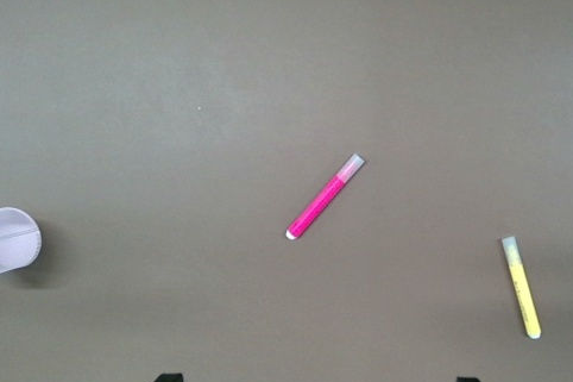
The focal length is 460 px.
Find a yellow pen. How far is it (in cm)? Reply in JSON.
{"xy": [509, 242], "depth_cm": 56.4}
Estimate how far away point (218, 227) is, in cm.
58.9
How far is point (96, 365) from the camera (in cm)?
62.4
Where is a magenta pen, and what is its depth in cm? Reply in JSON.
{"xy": [353, 164], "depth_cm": 56.2}
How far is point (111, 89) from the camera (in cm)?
57.4
